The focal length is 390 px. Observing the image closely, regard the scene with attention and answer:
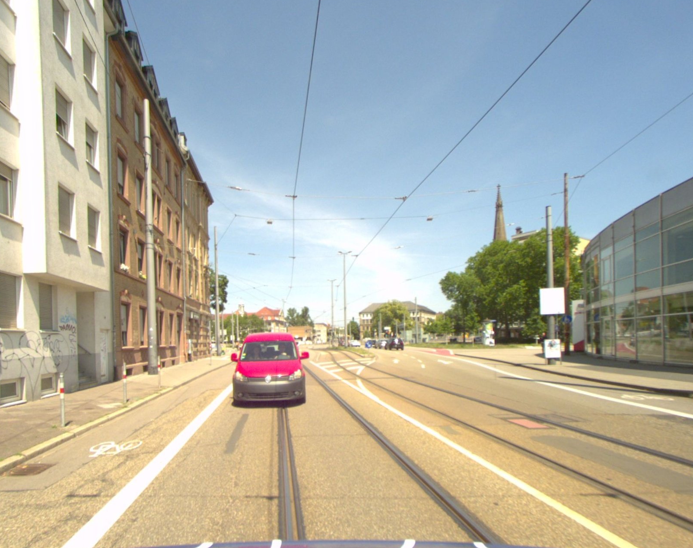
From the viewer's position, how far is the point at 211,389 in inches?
521

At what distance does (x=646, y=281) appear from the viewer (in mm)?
20954

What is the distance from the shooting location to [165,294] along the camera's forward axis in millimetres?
21827

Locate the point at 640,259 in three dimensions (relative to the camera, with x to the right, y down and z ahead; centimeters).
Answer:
(1307, -38, 2121)

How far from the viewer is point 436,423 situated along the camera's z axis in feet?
25.1

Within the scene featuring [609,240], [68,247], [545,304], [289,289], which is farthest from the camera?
[289,289]

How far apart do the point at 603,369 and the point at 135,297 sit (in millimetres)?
21440

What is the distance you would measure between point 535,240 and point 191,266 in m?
56.8

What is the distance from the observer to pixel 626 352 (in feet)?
79.1

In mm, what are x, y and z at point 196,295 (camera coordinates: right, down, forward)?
(-12650, 1648, 31141)

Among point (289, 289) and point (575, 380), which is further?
point (289, 289)

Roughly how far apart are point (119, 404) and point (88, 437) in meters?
3.35

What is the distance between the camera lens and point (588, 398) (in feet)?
37.0

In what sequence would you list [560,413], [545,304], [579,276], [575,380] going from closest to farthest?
1. [560,413]
2. [575,380]
3. [545,304]
4. [579,276]

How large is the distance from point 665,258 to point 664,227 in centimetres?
123

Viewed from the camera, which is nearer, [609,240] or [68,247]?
[68,247]

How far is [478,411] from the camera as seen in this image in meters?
8.97

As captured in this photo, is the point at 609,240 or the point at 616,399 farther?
the point at 609,240

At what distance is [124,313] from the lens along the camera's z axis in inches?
632

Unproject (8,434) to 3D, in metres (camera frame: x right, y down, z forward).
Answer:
(-6.31, 2.89, 5.95)

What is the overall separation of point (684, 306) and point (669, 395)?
415 inches

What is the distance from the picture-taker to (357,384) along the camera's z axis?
1403 centimetres

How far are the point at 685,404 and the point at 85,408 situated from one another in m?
14.6
